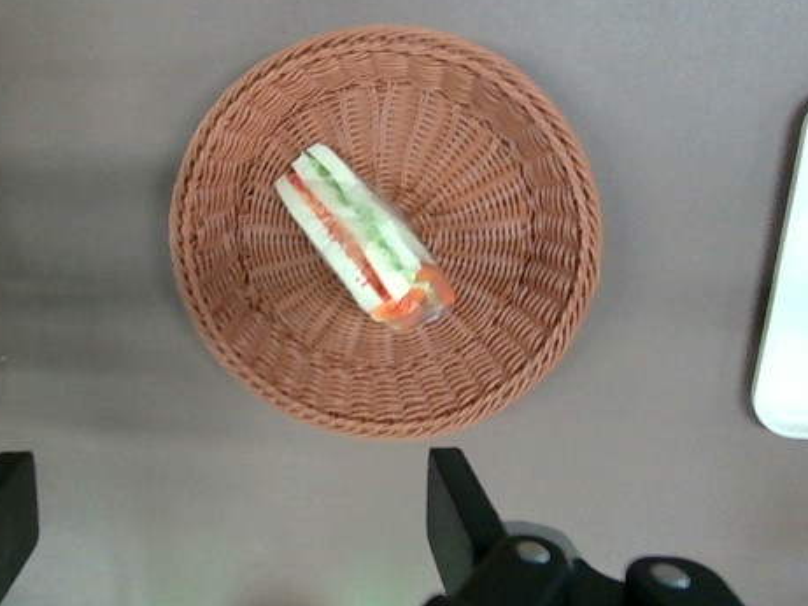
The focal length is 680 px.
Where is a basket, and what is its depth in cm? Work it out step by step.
Position in the image: (433, 118)
Opposite edges: (170, 232), (600, 232)
Apparent size = 600 - 170 = 430 px
Real size ~ 29.1 cm
Distance = focal length * real size / apparent size = 680 * 29.1 / 430 = 46.0 cm
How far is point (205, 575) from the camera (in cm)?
63.6
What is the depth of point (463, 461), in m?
0.14
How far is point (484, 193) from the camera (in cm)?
48.5
